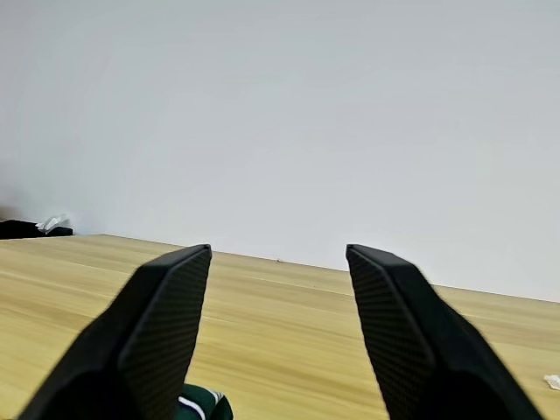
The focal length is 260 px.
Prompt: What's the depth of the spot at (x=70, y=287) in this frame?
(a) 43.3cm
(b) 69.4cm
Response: (a) 43.3cm

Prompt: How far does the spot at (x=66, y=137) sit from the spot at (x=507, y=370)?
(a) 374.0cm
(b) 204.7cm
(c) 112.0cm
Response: (c) 112.0cm

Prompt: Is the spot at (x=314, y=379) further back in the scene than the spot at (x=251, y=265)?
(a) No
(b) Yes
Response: (a) No

